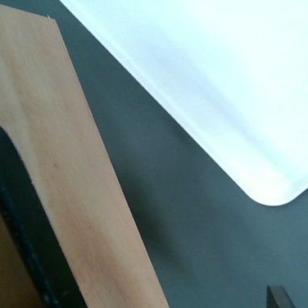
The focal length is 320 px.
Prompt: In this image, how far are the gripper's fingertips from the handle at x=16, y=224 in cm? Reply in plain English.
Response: approx 8.0 centimeters

